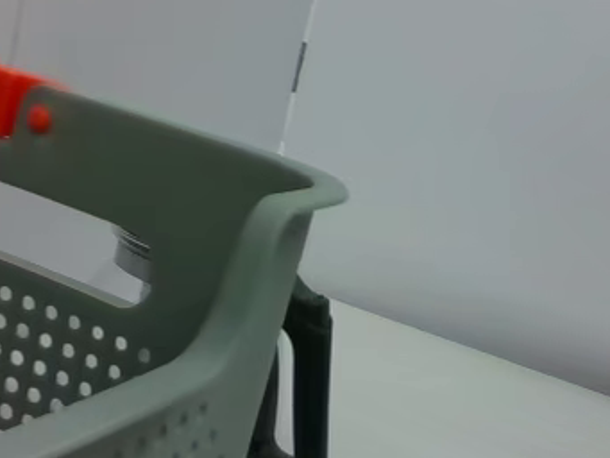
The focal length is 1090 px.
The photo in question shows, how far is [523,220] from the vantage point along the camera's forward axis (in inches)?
35.17

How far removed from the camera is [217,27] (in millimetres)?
798

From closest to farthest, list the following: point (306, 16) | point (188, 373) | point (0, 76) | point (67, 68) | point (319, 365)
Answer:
point (188, 373)
point (0, 76)
point (319, 365)
point (67, 68)
point (306, 16)

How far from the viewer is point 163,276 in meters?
0.347

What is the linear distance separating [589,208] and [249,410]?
0.637 meters

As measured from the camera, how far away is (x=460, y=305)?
3.014 feet

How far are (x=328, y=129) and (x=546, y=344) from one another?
0.256 meters

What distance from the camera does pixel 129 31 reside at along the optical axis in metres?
0.693

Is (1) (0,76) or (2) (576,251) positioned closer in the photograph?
(1) (0,76)

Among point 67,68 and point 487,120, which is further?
point 487,120

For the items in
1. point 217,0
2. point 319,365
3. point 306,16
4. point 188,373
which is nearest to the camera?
point 188,373

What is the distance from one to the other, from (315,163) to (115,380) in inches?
23.75

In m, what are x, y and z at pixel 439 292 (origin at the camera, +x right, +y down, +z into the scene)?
(0.113, 0.054, 0.924)

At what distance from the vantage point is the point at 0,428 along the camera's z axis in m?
0.377

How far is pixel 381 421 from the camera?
0.675 metres

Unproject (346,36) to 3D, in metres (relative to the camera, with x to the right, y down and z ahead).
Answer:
(0.034, -0.161, 0.923)

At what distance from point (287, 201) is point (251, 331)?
1.27 inches

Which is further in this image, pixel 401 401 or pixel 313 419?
pixel 401 401

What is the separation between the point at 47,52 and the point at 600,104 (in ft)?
1.463

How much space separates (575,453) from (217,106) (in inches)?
14.20

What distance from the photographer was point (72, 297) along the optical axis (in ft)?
1.190

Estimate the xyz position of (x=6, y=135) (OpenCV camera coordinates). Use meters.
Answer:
(-0.102, -0.032, 0.371)

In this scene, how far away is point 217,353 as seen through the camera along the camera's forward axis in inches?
9.52
